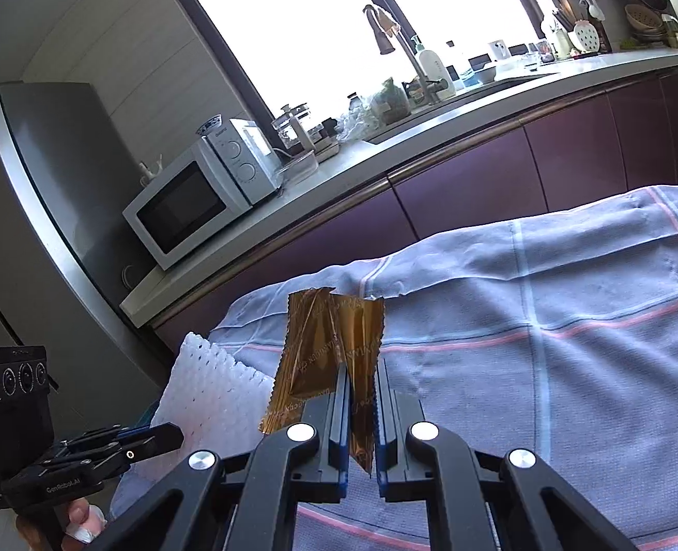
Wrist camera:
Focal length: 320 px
Find the depth of the surface at (x=584, y=273). [m] No need to be exact. 0.20 m
Which is at a greater distance from the camera, the surface at (x=133, y=292) or the surface at (x=513, y=214)? The surface at (x=133, y=292)
Can you tell if the surface at (x=538, y=313) is closer to the camera than the surface at (x=515, y=97)? Write 1 for yes and 0 for no. 1
depth from camera for the surface at (x=590, y=166)
[m] No need to be exact. 0.59 m
what depth is the surface at (x=553, y=156) at
[m] No need to be exact. 0.59 m
